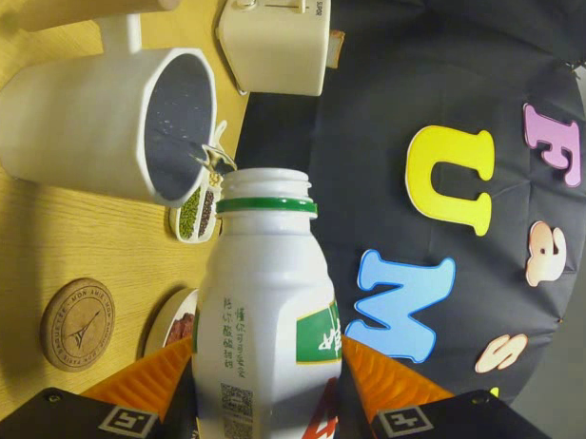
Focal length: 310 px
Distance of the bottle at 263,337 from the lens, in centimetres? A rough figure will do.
Around 9 cm.
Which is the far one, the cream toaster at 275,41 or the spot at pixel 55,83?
The cream toaster at 275,41, by depth.
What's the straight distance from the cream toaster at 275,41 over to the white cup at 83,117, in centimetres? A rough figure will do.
Roughly 37 cm.
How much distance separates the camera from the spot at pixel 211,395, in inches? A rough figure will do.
I'd estimate 4 in.
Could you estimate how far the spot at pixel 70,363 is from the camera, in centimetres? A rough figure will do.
Looks like 18 cm.
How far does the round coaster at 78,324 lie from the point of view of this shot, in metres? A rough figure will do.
It's about 0.19 m away.
